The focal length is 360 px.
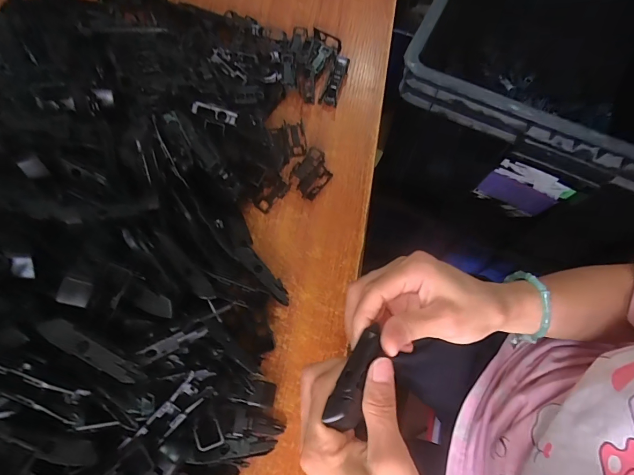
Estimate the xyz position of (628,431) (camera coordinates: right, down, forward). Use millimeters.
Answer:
(190, 119, 218)

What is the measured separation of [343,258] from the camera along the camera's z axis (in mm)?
334

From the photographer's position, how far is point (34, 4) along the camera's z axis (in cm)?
36.4

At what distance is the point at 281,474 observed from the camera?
272mm

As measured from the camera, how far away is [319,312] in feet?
1.035

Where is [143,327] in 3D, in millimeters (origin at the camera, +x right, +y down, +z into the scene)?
(-118, 61, 242)

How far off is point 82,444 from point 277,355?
0.140 m

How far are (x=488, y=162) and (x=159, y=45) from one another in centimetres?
40.4

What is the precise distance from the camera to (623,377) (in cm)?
24.0

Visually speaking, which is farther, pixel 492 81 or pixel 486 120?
pixel 492 81

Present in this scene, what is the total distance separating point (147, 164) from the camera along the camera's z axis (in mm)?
293

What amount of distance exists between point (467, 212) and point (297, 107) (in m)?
0.340

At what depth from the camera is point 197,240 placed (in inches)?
11.73

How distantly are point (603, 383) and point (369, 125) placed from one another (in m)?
0.300

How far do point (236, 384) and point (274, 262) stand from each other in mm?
111

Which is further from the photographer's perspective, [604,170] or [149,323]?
[604,170]

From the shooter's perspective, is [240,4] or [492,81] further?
[492,81]

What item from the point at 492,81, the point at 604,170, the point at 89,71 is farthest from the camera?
the point at 492,81

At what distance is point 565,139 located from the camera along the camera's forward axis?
1.242 feet

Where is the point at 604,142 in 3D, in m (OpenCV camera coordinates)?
(0.285, -0.094, 0.354)

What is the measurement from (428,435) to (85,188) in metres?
0.474

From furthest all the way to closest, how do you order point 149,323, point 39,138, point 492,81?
point 492,81, point 39,138, point 149,323

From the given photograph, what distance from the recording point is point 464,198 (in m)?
0.553
